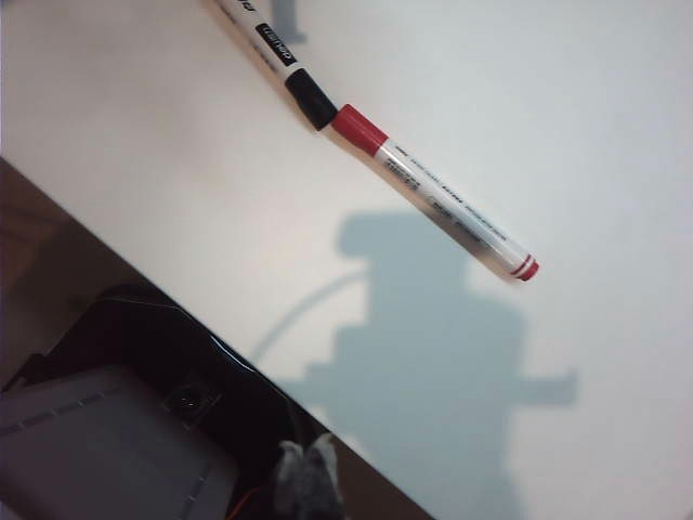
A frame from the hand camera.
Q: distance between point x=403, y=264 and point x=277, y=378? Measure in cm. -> 10.1 centimetres
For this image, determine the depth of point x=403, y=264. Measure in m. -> 0.294 metres
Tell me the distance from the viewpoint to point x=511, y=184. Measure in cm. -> 29.4 centimetres
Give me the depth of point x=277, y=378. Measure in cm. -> 29.4 centimetres
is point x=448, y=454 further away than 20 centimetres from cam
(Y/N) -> Y
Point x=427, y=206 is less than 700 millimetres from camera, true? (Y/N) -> Y
